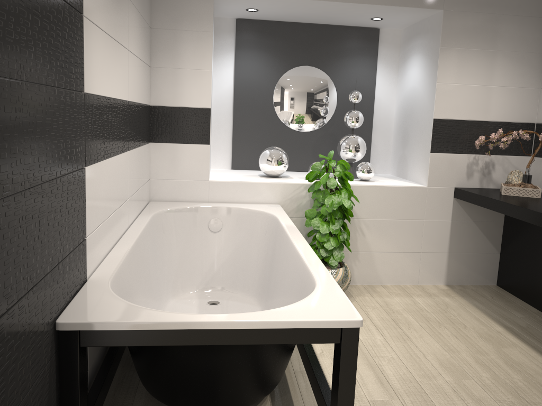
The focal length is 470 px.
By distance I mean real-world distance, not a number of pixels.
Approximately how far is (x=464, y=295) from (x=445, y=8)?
2290mm

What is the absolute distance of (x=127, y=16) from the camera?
2.56m

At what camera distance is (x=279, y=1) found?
11.9 feet

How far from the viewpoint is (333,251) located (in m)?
3.45

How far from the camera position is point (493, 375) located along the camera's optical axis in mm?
2572

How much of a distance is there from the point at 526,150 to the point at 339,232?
1.80m

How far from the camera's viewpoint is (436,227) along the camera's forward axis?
12.9 feet

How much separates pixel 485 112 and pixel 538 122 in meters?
0.47

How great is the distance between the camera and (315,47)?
4.41m

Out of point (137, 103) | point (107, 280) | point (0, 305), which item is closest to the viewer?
point (0, 305)

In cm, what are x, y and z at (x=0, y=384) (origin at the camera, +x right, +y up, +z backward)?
(-64, -47, -112)

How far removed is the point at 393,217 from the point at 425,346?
4.04 feet

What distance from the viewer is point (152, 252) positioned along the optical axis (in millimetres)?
2977

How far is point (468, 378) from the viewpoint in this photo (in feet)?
8.31

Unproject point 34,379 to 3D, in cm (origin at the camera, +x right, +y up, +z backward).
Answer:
(-67, -55, -133)

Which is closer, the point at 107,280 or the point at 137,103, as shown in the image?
the point at 107,280

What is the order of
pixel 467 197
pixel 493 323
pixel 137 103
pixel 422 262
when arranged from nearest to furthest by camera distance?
1. pixel 137 103
2. pixel 493 323
3. pixel 467 197
4. pixel 422 262

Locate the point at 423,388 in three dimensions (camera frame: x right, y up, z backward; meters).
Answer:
(0.78, -1.04, -2.42)

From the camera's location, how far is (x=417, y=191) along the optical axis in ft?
12.7

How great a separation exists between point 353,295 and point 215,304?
1088mm

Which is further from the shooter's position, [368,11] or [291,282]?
[368,11]

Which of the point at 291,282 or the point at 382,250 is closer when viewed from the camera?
the point at 291,282

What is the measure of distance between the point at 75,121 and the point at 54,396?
0.92m
